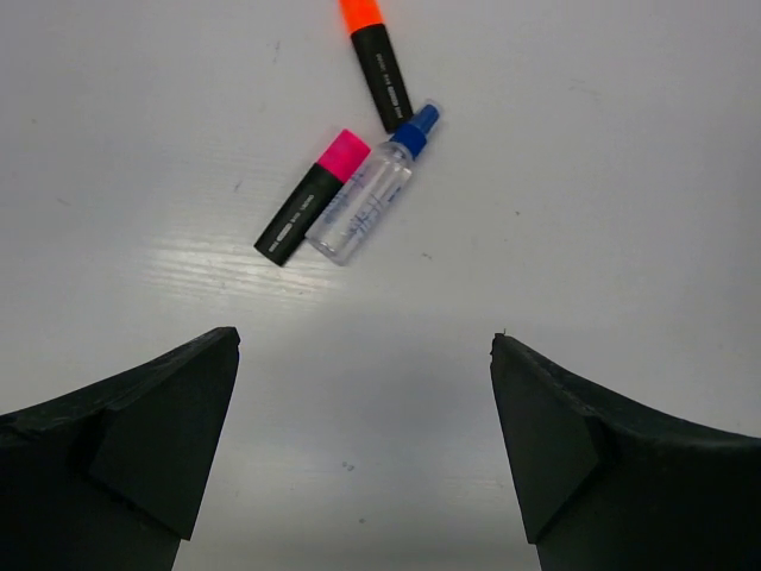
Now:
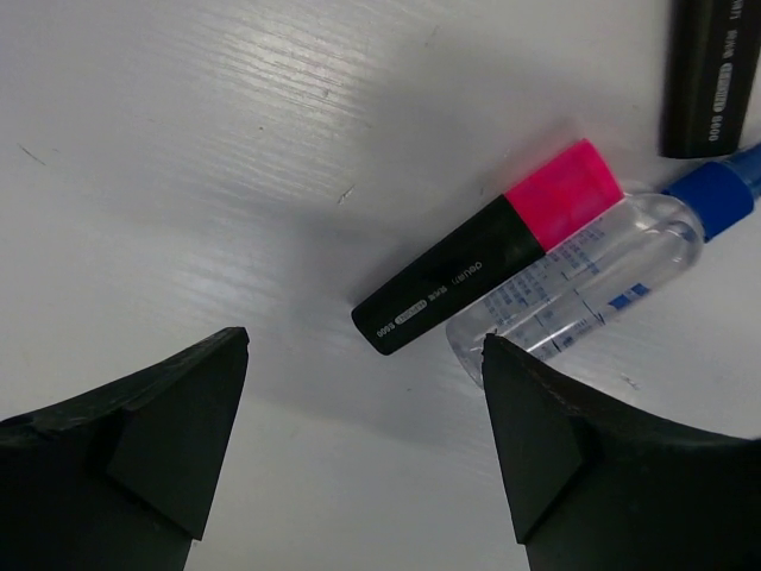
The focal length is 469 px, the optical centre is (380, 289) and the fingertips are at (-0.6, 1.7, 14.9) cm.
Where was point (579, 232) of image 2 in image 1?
[357, 170]
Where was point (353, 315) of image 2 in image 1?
[255, 246]
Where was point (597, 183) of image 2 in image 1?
[357, 146]
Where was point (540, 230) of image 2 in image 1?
[338, 173]
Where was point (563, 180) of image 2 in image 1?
[340, 149]
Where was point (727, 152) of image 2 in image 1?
[408, 119]
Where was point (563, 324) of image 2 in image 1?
[364, 214]
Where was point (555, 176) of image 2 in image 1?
[336, 147]
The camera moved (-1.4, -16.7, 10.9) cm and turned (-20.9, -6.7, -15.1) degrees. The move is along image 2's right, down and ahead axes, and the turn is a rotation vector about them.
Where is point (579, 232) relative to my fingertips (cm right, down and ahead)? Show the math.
Match in image 1: (357, 170)
Lens distortion: small
With the camera's turn undone = (357, 170) rotated by (20.9, 6.7, 15.1) degrees = (476, -35)
Parallax in y = -35 − 232 = -267 px
Pixels from centre = -35 − 289 = -324 px
Depth = (focal length × move down − pixels from centre × move ahead) / parallax = (469 × (-16.7) − (-324) × 10.9) / (-267) = (-7832.3 − (-3531.6)) / (-267) = -4300.7 / (-267) = 16.1 cm
Right of the camera = (x − centre x) × depth / focal length = (579 − 380) × 16.1 / 469 = 6.8 cm
Down from the camera = (y − centre y) × depth / focal length = (232 − 289) × 16.1 / 469 = -2.0 cm
From the fingertips = (right, down, depth) − fingertips = (6.8, -2.0, 16.1) − (-0.6, 1.7, 14.9) = (7.4, -3.7, 1.2) cm
Between the fingers? no
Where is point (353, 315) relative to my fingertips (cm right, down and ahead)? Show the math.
Match in image 1: (255, 246)
Lens distortion: small
With the camera's turn undone = (255, 246) rotated by (20.9, 6.7, 15.1) degrees = (342, 36)
Parallax in y = 36 − 315 = -279 px
Pixels from centre = 36 − 289 = -253 px
Depth = (focal length × move down − pixels from centre × move ahead) / parallax = (469 × (-16.7) − (-253) × 10.9) / (-279) = (-7832.3 − (-2757.7)) / (-279) = -5074.6 / (-279) = 18.2 cm
Right of the camera = (x − centre x) × depth / focal length = (353 − 380) × 18.2 / 469 = -1.0 cm
Down from the camera = (y − centre y) × depth / focal length = (315 − 289) × 18.2 / 469 = 1.0 cm
From the fingertips = (right, down, depth) − fingertips = (-1.0, 1.0, 18.2) − (-0.6, 1.7, 14.9) = (-0.4, -0.7, 3.3) cm
Between the fingers? no
